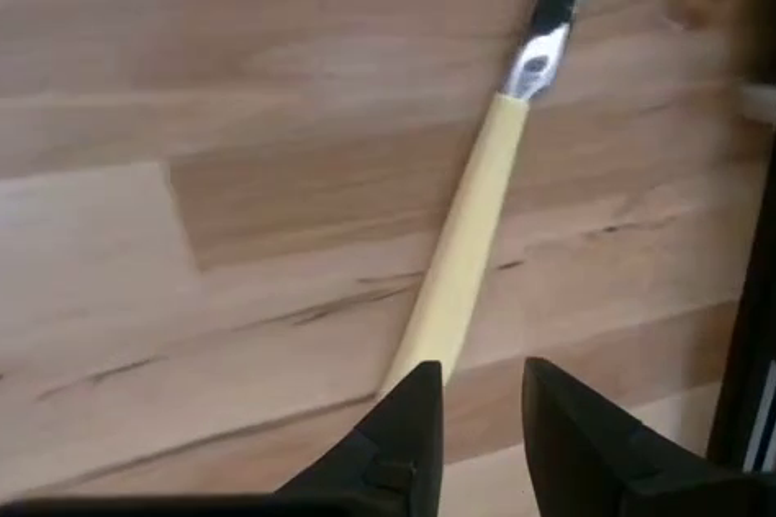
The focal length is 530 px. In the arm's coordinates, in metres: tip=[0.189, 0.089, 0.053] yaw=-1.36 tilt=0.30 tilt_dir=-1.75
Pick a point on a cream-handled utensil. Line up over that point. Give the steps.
Cream-handled utensil: at (459, 262)
Going straight down, the gripper lands at: (409, 258)
Error right in the image ~ 0.015 m
Error up in the image ~ 0.000 m
Image right, in the arm's axes = (cos(yaw), sin(yaw)) = (cos(-1.36), sin(-1.36)) = (0.209, -0.978)
Image up, in the arm's axes = (-sin(yaw), cos(yaw)) = (0.978, 0.209)
Move = error right * image right + error up * image up = 0.015 * (0.209, -0.978) + 0.000 * (0.978, 0.209) = (0.003, -0.015) m
Target = tip + move = (0.189, 0.089) + (0.003, -0.015) = (0.192, 0.074) m
Distance to move = sqrt(0.003**2 + (-0.015)**2) = 0.015 m
Lined up before moving (within 0.02 m)? 0.015 < 0.02, so yes
